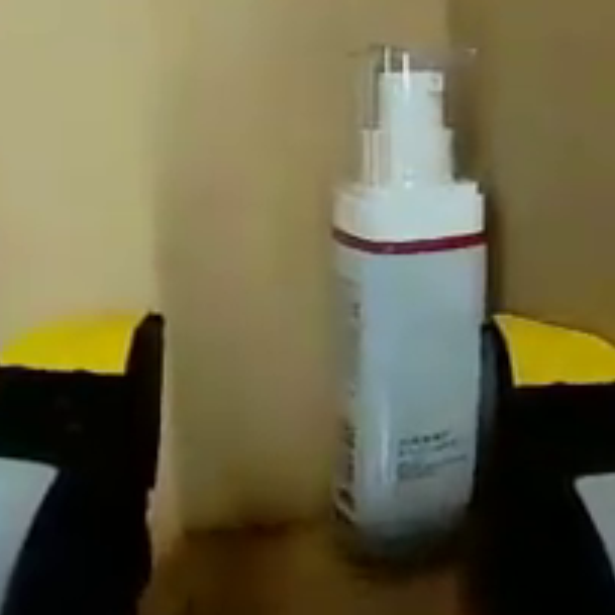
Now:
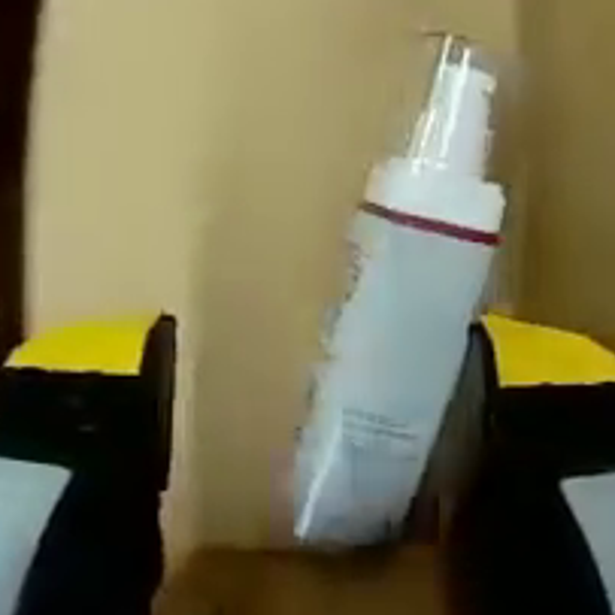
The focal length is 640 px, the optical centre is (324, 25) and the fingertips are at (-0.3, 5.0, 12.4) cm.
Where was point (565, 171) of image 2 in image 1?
[502, 133]
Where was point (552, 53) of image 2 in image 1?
[484, 13]
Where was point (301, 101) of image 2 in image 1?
[234, 77]
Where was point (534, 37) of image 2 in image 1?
out of view
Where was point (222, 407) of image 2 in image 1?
[190, 399]
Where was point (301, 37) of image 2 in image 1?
[227, 10]
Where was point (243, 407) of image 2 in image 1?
[212, 398]
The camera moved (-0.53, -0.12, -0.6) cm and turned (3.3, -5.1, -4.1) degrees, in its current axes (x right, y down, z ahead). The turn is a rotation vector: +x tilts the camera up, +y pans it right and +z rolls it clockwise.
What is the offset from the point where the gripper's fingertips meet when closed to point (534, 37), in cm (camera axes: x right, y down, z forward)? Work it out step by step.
Same point in image 1: out of view, so can't triangulate
Depth by eye ≈ 15.1 cm
Right of the camera ≈ 5.2 cm
Down from the camera ≈ 0.3 cm
Offset = (right, down, depth) − fingertips = (5.2, 0.3, 15.1) − (-0.3, 5.0, 12.4) = (5.5, -4.7, 2.7) cm
Would closing now pinch that exact spot? no
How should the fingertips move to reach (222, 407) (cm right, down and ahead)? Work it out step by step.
Same point in image 1: (190, 399)
Lens distortion: too large to triangulate
Depth by eye ≈ 13.7 cm
Right of the camera ≈ -2.5 cm
Down from the camera ≈ 9.5 cm
Offset = (right, down, depth) − fingertips = (-2.5, 9.5, 13.7) − (-0.3, 5.0, 12.4) = (-2.2, 4.5, 1.3) cm
Would closing now pinch that exact spot? no
